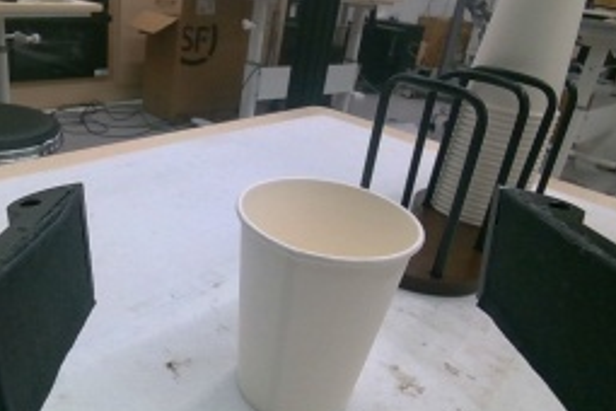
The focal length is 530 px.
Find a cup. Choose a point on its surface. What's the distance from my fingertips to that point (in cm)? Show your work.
Where the fingertips would meet: at (284, 245), depth ≈ 11.4 cm
Cup: at (324, 293), depth ≈ 18.9 cm
Ahead = object depth - fingertip depth = 18.9 - 11.4 = 7.5 cm
Right of the fingertips ≈ 2.1 cm
Down from the fingertips ≈ 2.3 cm
Straight-line distance = sqrt(ahead^2 + right^2 + down^2) = sqrt(7.5^2 + 2.1^2 + 2.3^2) = 8.1 cm
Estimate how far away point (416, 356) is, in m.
0.28
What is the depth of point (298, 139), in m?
0.61
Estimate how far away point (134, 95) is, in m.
3.06
